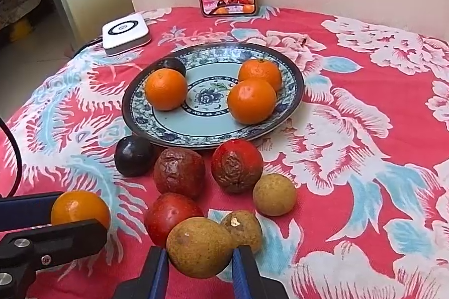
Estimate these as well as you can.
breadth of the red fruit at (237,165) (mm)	29
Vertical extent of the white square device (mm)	17
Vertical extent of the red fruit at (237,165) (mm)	28
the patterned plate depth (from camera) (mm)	233
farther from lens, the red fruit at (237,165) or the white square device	white square device
